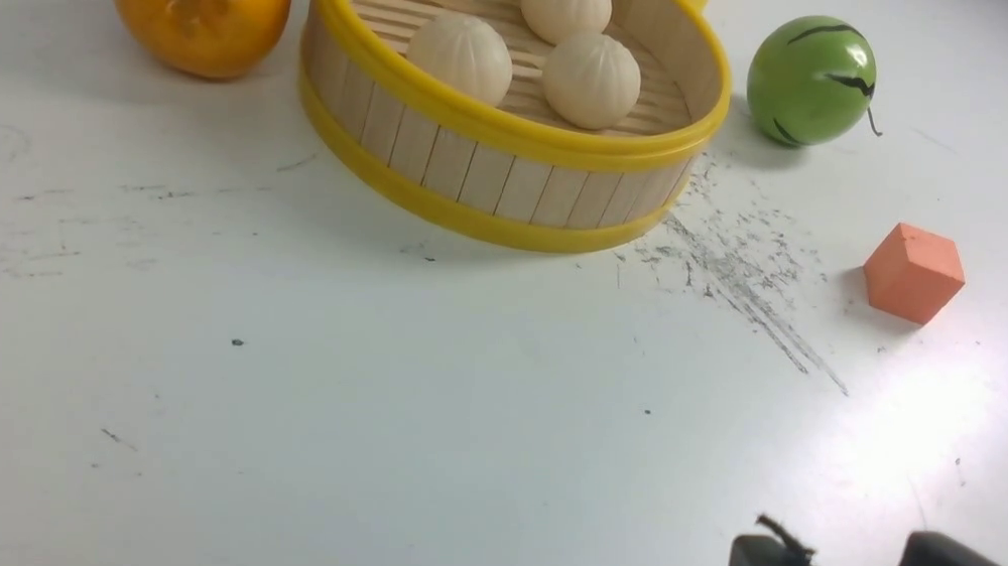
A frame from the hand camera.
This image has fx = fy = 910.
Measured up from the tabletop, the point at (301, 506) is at 0 inches.
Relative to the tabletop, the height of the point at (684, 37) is 2 inches.
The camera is 11 inches above the tabletop.
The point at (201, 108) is 0 inches above the tabletop.
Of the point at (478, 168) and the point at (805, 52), the point at (478, 168) is lower.
